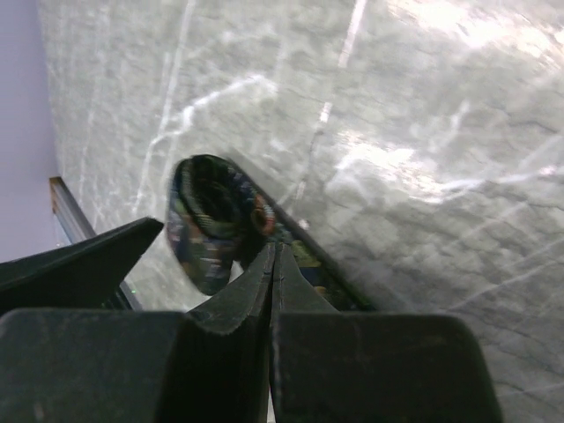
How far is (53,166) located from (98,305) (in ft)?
1.746

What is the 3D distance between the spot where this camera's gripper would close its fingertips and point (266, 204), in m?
0.043

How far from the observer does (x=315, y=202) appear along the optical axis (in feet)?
0.555

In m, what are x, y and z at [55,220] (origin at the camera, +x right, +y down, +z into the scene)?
(-0.450, 0.021, 0.661)

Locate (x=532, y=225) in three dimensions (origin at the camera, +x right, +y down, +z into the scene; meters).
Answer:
(0.075, 0.005, 0.106)

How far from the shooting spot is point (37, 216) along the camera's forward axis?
0.639m

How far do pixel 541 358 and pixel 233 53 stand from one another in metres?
0.193

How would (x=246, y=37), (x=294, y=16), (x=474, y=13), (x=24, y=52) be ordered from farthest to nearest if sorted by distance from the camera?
(x=24, y=52)
(x=246, y=37)
(x=294, y=16)
(x=474, y=13)

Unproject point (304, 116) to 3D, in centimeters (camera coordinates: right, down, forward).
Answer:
(0.8, -4.4, 16.3)

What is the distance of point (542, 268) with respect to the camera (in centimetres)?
10.6

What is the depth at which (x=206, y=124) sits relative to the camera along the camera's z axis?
224 millimetres

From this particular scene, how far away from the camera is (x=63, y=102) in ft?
1.529

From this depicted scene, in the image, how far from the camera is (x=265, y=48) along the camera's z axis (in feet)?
0.562

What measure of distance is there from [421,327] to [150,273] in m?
0.366

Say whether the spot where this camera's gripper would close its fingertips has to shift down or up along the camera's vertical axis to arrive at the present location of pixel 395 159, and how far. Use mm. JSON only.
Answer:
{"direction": "up", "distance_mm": 38}

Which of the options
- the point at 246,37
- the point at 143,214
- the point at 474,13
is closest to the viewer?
the point at 474,13

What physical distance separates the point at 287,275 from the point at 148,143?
0.771 feet

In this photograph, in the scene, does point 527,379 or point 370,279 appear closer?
point 527,379

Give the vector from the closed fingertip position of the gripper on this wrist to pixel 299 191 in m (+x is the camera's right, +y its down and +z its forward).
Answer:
(0.011, -0.028, 0.027)

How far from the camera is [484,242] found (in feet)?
0.385

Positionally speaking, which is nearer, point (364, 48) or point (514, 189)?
point (514, 189)

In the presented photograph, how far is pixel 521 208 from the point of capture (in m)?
0.107

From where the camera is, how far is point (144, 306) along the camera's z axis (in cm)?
39.8

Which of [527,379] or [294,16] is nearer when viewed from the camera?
[527,379]

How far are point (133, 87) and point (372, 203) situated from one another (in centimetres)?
24.4

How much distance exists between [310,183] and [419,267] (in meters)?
0.063

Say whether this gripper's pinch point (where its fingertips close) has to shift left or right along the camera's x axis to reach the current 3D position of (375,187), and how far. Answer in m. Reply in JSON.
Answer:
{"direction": "right", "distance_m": 0.041}
